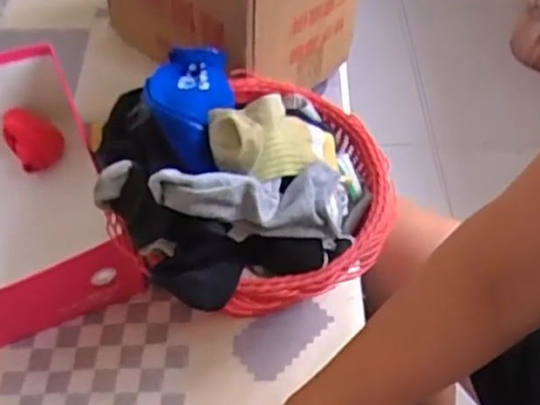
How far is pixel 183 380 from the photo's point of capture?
0.606 m

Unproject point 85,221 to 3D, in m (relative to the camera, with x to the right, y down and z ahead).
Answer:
(-0.204, 0.021, 0.718)

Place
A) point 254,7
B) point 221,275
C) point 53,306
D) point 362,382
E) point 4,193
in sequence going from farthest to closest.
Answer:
point 4,193, point 254,7, point 53,306, point 221,275, point 362,382

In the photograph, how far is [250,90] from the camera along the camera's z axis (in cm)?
72.3

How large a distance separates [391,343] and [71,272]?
0.296 metres

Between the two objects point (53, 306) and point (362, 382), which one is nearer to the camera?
point (362, 382)

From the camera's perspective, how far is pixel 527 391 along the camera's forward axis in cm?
53.9

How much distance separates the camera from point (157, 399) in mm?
595

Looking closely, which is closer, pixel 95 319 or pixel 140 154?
pixel 140 154

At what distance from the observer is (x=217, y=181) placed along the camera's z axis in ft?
1.674

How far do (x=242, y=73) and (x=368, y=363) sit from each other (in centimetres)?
37.5

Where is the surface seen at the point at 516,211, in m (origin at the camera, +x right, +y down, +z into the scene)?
(0.154, 0.006, 0.404)

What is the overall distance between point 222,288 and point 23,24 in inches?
23.70

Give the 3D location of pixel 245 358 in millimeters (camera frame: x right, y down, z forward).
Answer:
(-23, 150, 618)

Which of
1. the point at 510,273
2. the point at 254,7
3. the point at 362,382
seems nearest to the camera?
the point at 510,273

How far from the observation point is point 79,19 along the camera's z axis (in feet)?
3.146

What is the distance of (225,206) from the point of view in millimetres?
529

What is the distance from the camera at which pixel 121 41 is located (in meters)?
0.985

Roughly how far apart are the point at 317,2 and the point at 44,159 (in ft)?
1.165

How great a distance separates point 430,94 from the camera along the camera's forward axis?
1.782m

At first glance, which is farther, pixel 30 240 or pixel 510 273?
pixel 30 240

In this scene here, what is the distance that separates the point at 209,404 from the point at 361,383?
0.169m

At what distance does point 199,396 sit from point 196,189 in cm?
21.2
